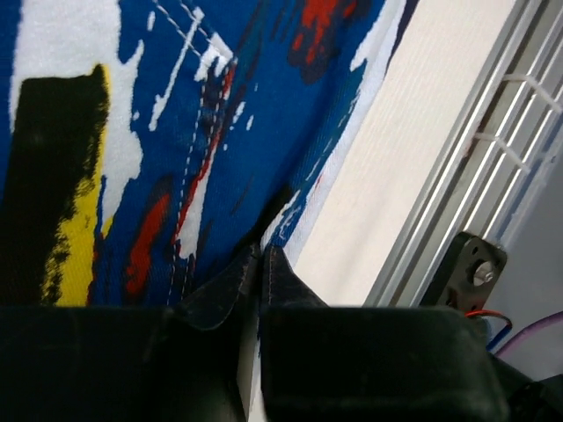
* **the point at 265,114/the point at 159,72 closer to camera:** the point at 159,72
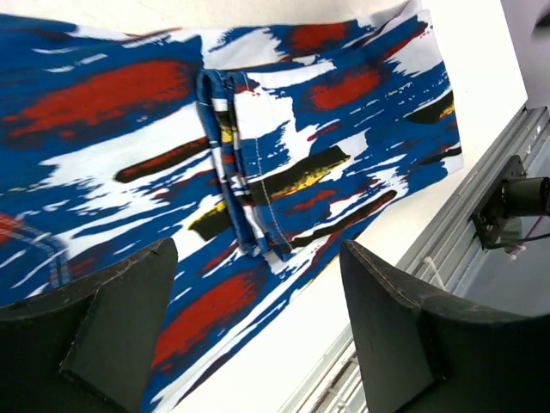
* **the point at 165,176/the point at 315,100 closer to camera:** the point at 165,176
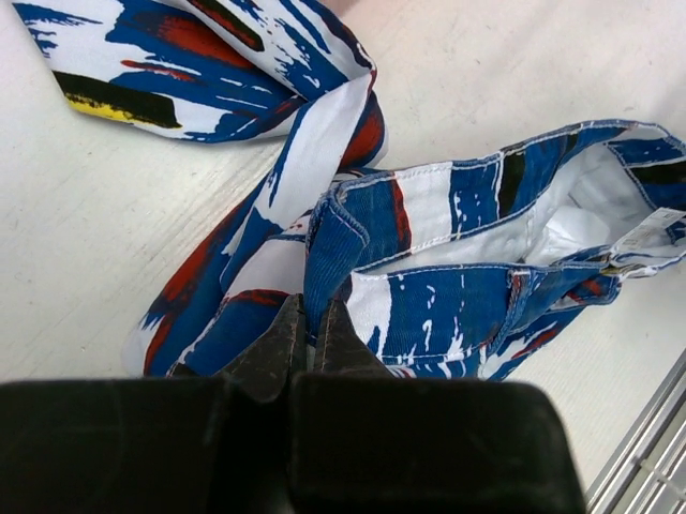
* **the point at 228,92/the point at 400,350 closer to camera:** the point at 400,350
